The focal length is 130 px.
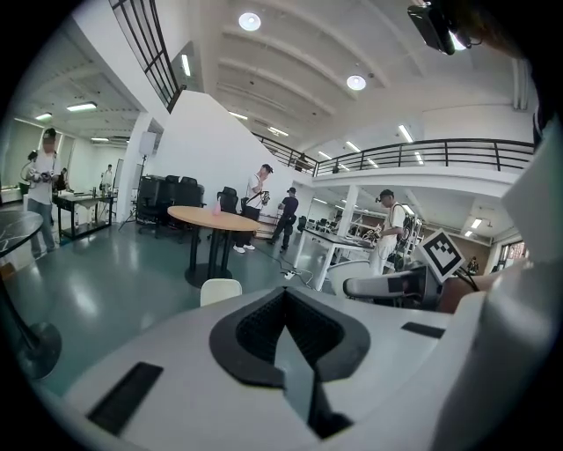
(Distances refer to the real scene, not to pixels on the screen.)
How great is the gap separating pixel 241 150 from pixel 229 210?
162.3 centimetres

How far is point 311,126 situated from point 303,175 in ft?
11.258

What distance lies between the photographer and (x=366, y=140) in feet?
16.076

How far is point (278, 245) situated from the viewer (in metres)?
3.353

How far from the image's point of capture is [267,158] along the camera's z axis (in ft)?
11.090

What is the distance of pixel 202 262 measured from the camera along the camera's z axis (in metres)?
1.614

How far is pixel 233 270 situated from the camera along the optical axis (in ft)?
5.480

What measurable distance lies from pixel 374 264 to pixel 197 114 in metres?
4.811

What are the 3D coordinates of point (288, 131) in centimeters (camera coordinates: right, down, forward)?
(35.8, -544.4, 685.9)

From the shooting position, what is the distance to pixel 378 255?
5.102 ft

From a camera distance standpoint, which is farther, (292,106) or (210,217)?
(292,106)

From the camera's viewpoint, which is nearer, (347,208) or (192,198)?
(192,198)

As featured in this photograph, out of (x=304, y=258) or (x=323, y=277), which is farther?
(x=304, y=258)

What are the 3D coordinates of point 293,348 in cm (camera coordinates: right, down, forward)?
(9.0, 97.5, 82.5)

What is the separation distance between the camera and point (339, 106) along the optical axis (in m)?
4.423

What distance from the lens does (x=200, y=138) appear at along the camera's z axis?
2.603 meters

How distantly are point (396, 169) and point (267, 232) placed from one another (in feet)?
12.226
